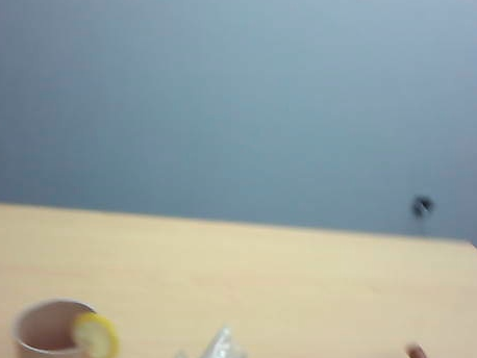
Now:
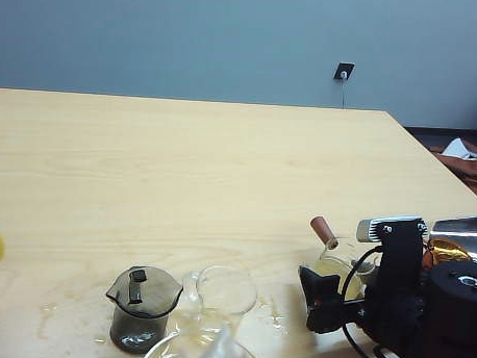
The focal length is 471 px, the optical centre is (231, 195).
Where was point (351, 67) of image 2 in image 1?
[429, 200]
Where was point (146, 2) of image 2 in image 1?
[233, 140]
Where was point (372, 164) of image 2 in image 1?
[461, 295]
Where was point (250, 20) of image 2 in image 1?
[327, 155]
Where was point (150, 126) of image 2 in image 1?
[239, 247]
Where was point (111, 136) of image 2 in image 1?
[204, 255]
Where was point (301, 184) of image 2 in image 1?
[387, 311]
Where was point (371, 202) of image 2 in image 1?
[463, 335]
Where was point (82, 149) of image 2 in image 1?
[178, 265]
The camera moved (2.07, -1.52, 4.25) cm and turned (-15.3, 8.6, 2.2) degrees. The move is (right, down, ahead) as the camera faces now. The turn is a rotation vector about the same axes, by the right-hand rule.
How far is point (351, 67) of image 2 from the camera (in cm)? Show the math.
Match in image 1: (429, 200)
Lens distortion: small
With the camera's turn undone = (429, 200) rotated by (15.3, -8.6, -2.2) degrees = (353, 68)
Shift in x = 353 − 351 = 2 px, too small to triangulate
Estimated depth ≈ 242.7 cm
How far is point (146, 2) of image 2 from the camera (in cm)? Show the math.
Match in image 1: (233, 140)
Lens distortion: small
With the camera's turn undone = (233, 140) rotated by (15.3, -8.6, -2.2) degrees = (154, 5)
Shift in x = 154 − 146 = 8 px, too small to triangulate
Estimated depth ≈ 179.0 cm
